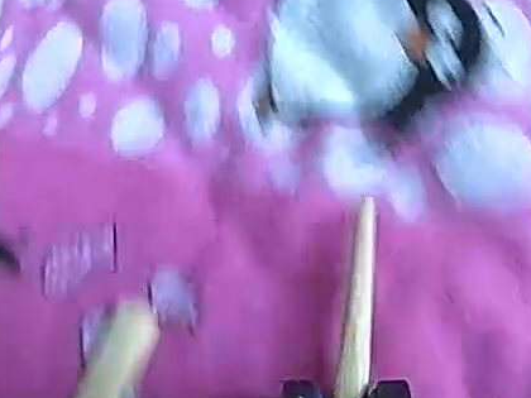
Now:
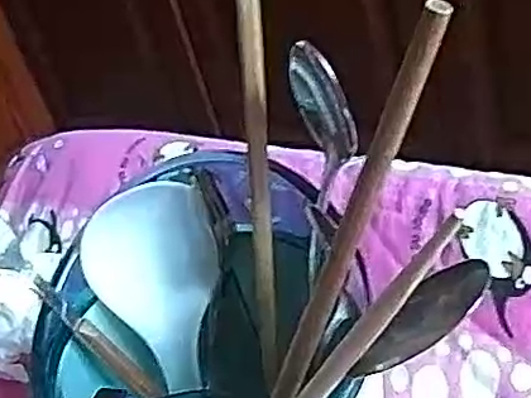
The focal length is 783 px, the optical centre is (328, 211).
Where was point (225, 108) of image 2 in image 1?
out of view
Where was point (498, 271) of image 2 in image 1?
out of view
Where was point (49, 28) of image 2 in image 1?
out of view
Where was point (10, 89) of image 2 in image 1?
out of view
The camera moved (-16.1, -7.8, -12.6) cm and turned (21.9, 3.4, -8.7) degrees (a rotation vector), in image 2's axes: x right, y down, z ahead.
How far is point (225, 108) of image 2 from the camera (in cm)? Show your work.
Match in image 1: out of view, so can't triangulate
Depth ≈ 126.6 cm
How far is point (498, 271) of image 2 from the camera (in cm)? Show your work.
Match in image 1: out of view, so can't triangulate
Depth ≈ 35.1 cm
